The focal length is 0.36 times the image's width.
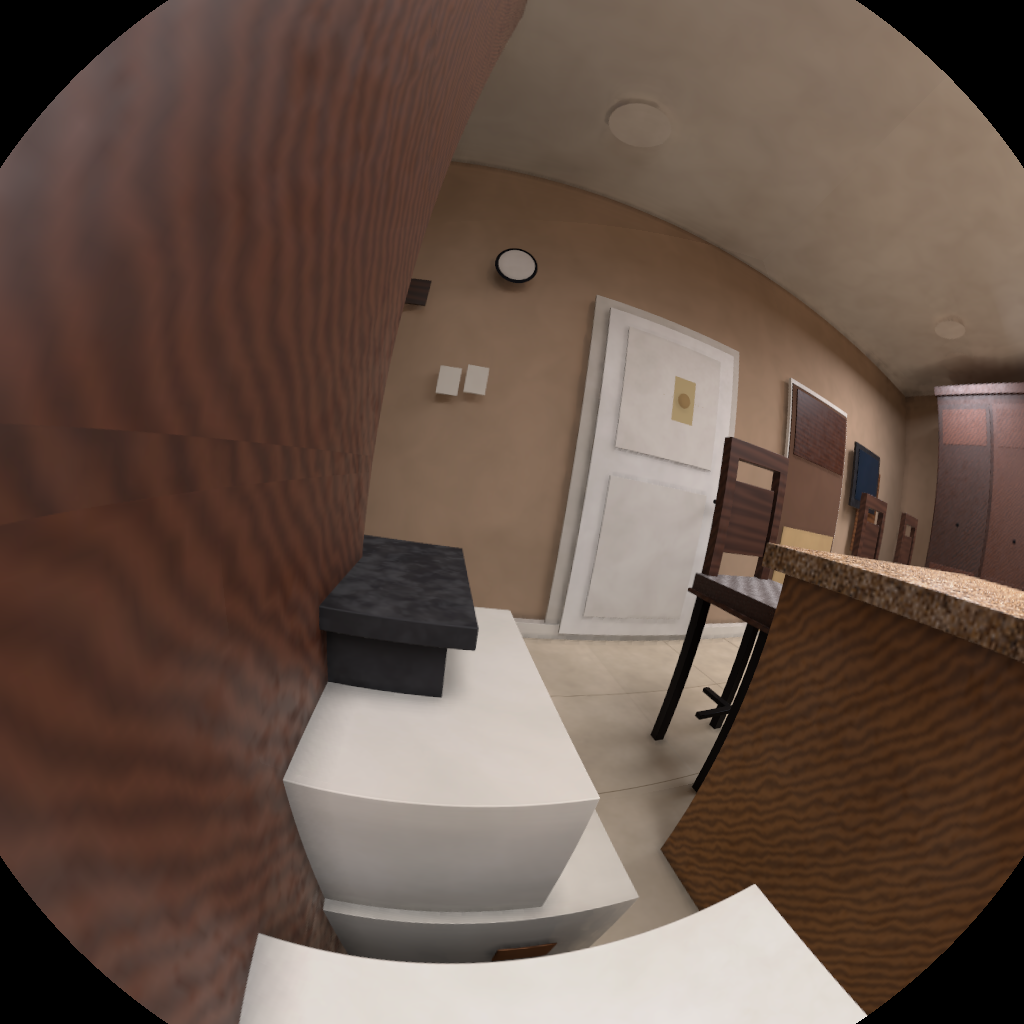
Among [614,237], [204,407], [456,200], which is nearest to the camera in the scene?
[204,407]

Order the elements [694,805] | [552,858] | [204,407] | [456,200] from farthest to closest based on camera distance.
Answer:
1. [456,200]
2. [694,805]
3. [552,858]
4. [204,407]

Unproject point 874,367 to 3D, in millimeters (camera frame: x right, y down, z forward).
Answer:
(4378, -1745, 2708)

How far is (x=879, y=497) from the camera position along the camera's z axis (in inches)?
114.62

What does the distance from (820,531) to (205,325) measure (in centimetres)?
388.5

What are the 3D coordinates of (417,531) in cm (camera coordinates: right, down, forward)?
(-53.9, 11.1, 207.4)

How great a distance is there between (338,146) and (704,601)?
144.2cm

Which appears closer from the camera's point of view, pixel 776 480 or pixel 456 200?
pixel 776 480

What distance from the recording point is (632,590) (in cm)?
223.3

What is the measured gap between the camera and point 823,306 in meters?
2.288

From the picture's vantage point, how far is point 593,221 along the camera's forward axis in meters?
2.002

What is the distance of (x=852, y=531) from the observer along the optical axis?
9.286 ft

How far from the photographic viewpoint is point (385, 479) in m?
2.007

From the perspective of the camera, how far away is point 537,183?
189.8 centimetres

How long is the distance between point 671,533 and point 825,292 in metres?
2.793

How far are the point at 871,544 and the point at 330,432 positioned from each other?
8.449 ft

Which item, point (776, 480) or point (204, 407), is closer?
point (204, 407)

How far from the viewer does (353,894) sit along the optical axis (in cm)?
25.7

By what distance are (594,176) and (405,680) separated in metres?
2.960

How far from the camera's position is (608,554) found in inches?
85.48

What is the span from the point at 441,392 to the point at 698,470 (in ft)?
5.534

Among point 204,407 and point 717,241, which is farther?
point 717,241

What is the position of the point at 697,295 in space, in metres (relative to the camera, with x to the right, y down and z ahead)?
(1.377, -1.607, 2.197)
